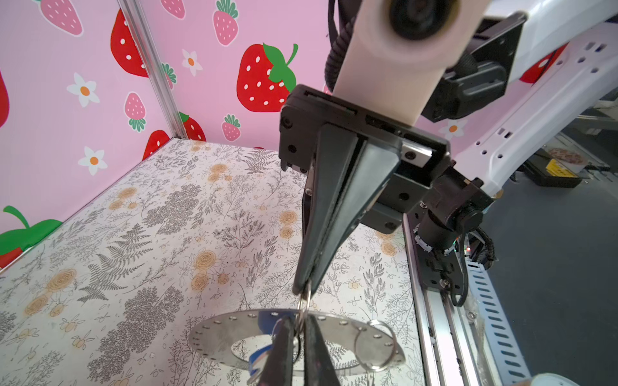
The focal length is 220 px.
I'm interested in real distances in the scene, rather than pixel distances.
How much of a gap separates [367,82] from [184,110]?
78.3 centimetres

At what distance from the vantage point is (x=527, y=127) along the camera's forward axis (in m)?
0.279

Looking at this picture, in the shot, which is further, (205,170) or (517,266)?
(205,170)

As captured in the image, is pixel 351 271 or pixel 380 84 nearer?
pixel 380 84

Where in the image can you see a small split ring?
(302, 307)

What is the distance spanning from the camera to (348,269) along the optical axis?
390mm

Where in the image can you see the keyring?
(217, 337)

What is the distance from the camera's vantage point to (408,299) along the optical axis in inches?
13.85

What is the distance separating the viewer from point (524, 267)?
0.390 meters

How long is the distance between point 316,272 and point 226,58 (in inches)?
26.34

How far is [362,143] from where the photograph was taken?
119 mm

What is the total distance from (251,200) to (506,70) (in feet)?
1.482

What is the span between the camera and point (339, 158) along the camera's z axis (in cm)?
11.2

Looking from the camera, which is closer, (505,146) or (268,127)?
(505,146)

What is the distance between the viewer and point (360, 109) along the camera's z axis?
129mm

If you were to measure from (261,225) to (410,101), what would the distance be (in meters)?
0.388

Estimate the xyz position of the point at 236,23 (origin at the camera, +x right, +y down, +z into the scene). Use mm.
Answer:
(-156, -416, 535)

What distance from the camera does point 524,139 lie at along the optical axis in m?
0.283

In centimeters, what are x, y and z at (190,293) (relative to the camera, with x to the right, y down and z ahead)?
(-18.1, 14.0, 35.8)
